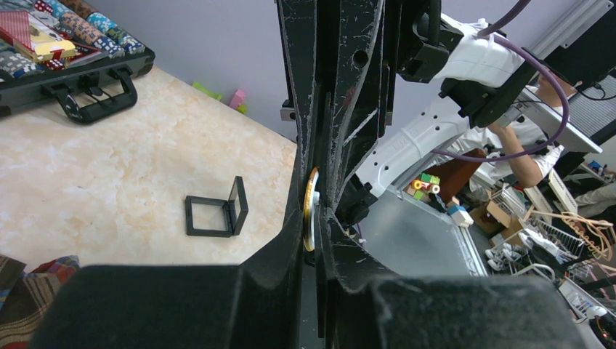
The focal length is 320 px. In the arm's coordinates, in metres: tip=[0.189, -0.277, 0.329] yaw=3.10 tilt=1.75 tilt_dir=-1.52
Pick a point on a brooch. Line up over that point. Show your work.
Brooch: pixel (311, 208)
Spot straight below the gripper: below the image
Error right in the image ≈ -0.002 m
Error up in the image ≈ 0.003 m
Image right, in the arm's axes = (cos(yaw), sin(yaw)) = (cos(3.10), sin(3.10)) = (-0.999, 0.042)
Image up, in the arm's axes = (-sin(yaw), cos(yaw)) = (-0.042, -0.999)
Move = error right * image right + error up * image up = -0.002 * (-0.999, 0.042) + 0.003 * (-0.042, -0.999) = (0.002, -0.003) m
Goal = tip + move = (0.189, -0.277) + (0.002, -0.003) = (0.191, -0.280) m
Distance to move = sqrt(0.002^2 + (-0.003)^2) = 0.004 m
Lined up before moving (within 0.02 m)? 0.004 < 0.02, so yes
